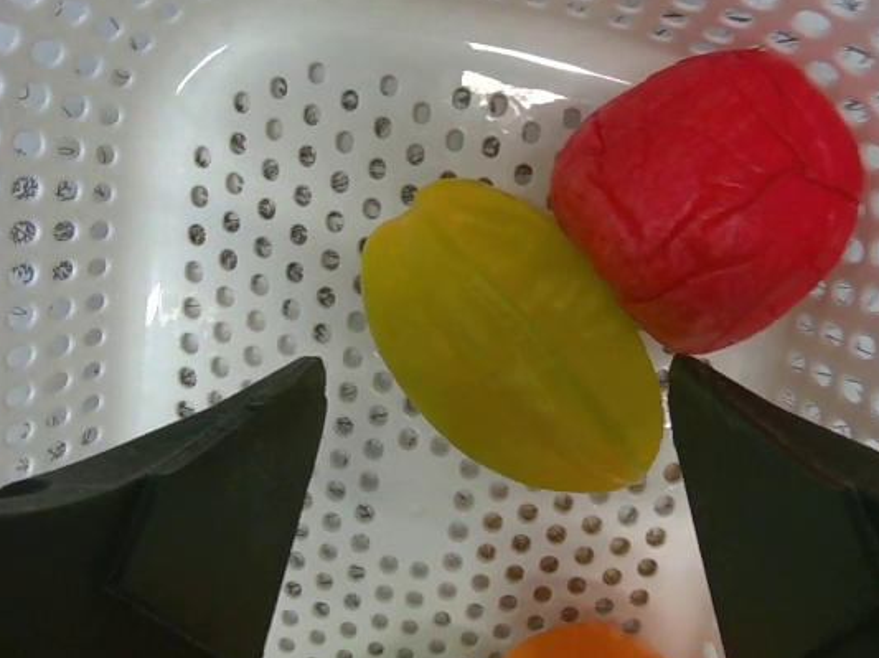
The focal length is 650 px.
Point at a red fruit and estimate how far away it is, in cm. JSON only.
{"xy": [708, 188], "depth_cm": 12.4}
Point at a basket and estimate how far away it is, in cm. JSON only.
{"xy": [228, 75], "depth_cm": 18.6}
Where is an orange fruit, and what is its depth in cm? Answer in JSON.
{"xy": [591, 647], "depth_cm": 18.6}
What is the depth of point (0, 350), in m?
0.16
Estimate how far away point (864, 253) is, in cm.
15.6
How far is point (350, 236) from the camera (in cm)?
19.5
